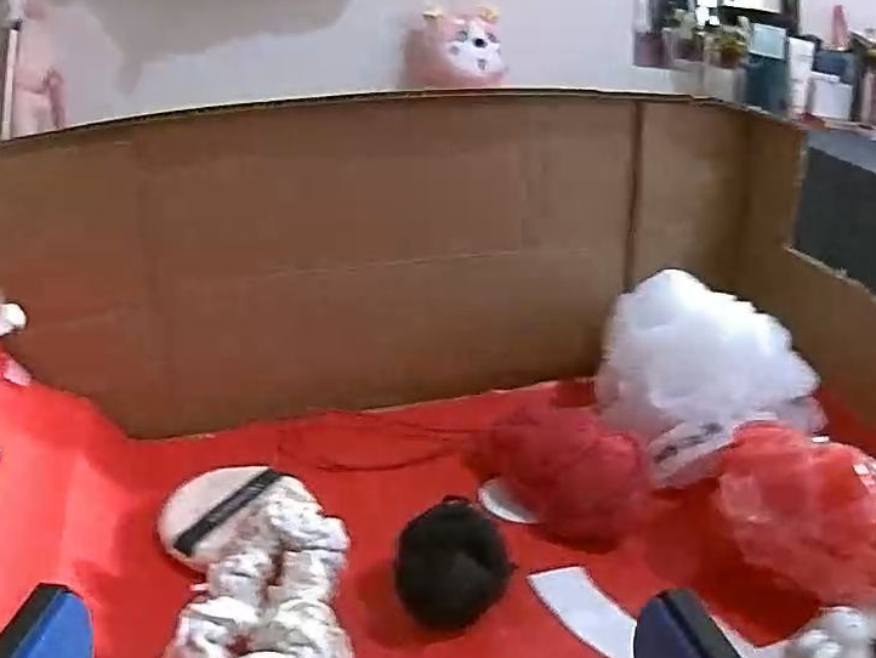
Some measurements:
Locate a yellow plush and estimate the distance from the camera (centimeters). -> Yellow plush not found
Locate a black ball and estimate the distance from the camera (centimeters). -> column 451, row 571, 20.3 cm
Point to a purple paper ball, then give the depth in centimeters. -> No purple paper ball in this image
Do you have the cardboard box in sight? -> Yes
